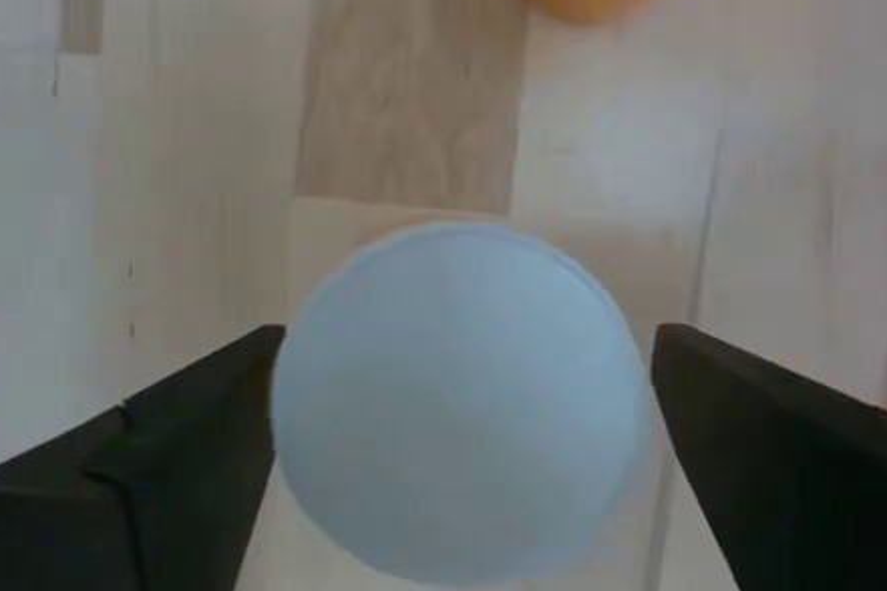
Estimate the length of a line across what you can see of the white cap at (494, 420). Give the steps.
Real size: about 4.4 cm
Edge pixels: (290, 333), (631, 478)
Apparent size = sqrt((631 - 290)^2 + (478 - 333)^2) = 371 px
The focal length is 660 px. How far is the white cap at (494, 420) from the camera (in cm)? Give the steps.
Depth = focal length * real size / apparent size = 660 * 4.4 / 371 = 7.8 cm
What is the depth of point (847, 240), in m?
0.141
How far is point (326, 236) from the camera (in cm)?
14.1
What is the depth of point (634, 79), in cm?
13.8
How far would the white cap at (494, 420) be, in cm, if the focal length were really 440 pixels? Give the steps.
Depth = focal length * real size / apparent size = 440 * 4.4 / 371 = 5.2 cm
